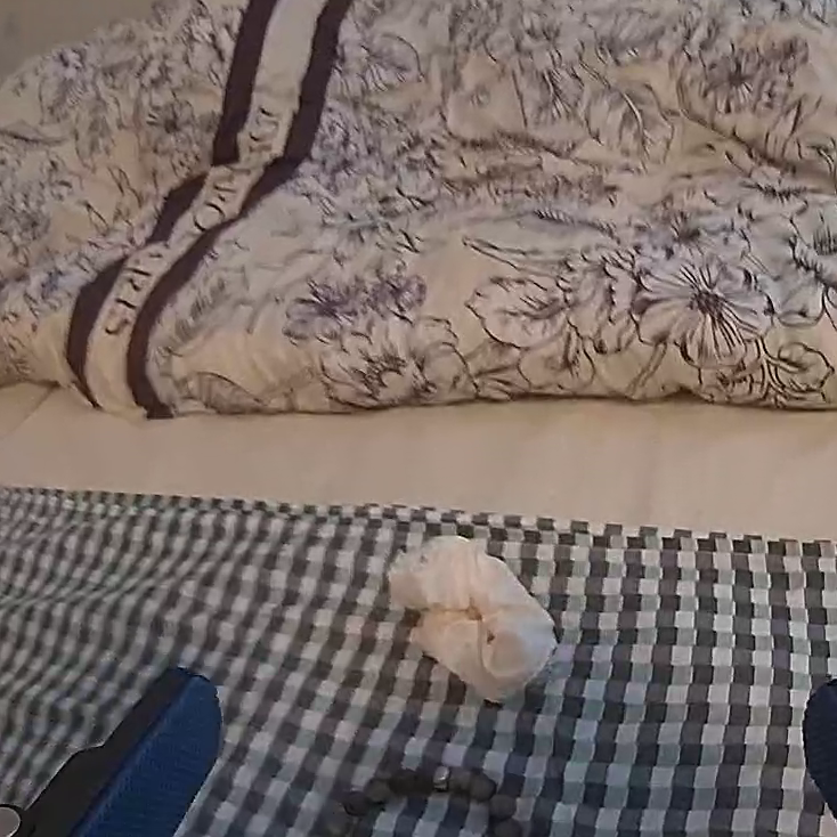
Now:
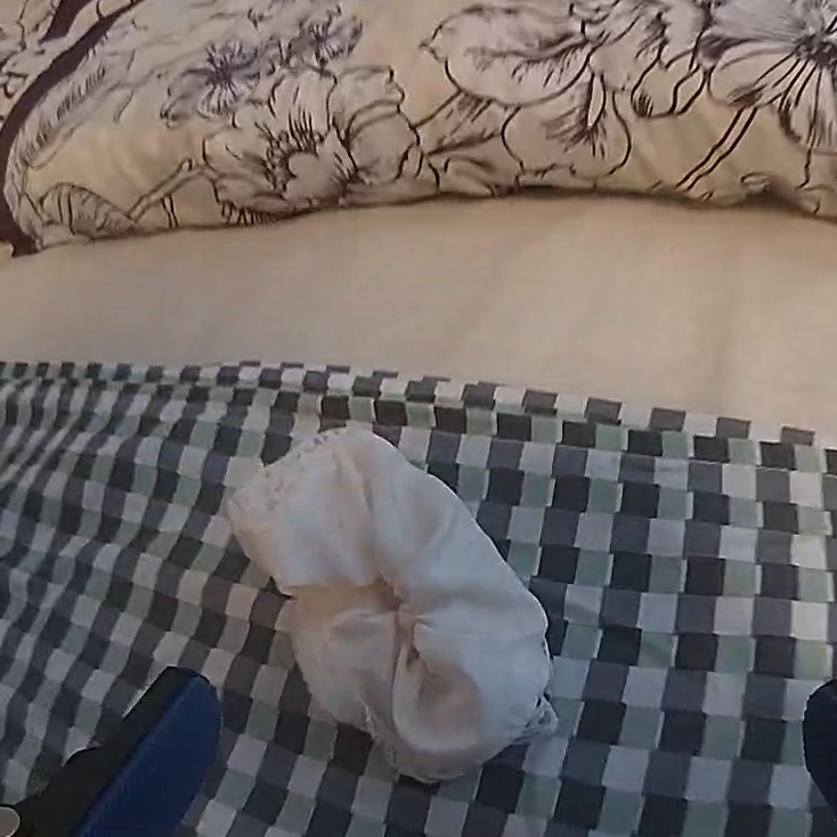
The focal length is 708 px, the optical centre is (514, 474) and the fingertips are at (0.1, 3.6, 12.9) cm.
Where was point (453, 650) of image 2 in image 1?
[511, 629]
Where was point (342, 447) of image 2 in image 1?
[450, 544]
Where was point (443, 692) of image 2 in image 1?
[505, 649]
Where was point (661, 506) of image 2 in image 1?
[610, 571]
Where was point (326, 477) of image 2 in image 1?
[444, 558]
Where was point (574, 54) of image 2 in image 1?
[559, 314]
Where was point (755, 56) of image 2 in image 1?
[666, 311]
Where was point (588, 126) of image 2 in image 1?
[569, 360]
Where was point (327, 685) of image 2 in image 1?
[446, 657]
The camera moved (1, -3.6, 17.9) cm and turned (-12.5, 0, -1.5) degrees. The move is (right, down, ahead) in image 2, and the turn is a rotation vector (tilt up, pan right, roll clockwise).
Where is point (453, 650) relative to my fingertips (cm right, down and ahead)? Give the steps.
In image 1: (511, 629)
Lens distortion: small
Without the rotation = (511, 629) rotated by (12.5, 0, 1.5) degrees = (509, 472)
Parallax in y = 472 − 650 = -178 px
Pixels from centre = 472 − 474 = -2 px
Depth = (focal length × move down − pixels from centre × move ahead) / parallax = (708 × (-3.6) − (-2) × 17.9) / (-178) = (-2548.8 − (-35.8)) / (-178) = -2513 / (-178) = 14.1 cm
Right of the camera = (x − centre x) × depth / focal length = (453 − 514) × 14.1 / 708 = -1.2 cm
Down from the camera = (y − centre y) × depth / focal length = (650 − 474) × 14.1 / 708 = 3.5 cm
Offset = (right, down, depth) − fingertips = (-1.2, 3.5, 14.1) − (0.1, 3.6, 12.9) = (-1.3, -0.1, 1.2) cm
Between the fingers? maybe
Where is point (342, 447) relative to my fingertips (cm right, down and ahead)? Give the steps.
In image 1: (450, 544)
Lens distortion: small
Without the rotation = (450, 544) rotated by (12.5, 0, 1.5) degrees = (450, 387)
Parallax in x = 450 − 342 = 108 px
Pixels from centre = 450 − 514 = -64 px
Depth = (focal length × move right − pixels from centre × move ahead) / parallax = (708 × 1 − (-64) × 17.9) / 108 = (708 − (-1145.6)) / 108 = 1853.6 / 108 = 17.2 cm
Right of the camera = (x − centre x) × depth / focal length = (342 − 514) × 17.2 / 708 = -4.2 cm
Down from the camera = (y − centre y) × depth / focal length = (447 − 474) × 17.2 / 708 = -0.7 cm
Offset = (right, down, depth) − fingertips = (-4.2, -0.7, 17.2) − (0.1, 3.6, 12.9) = (-4.3, -4.3, 4.3) cm
Between the fingers? no
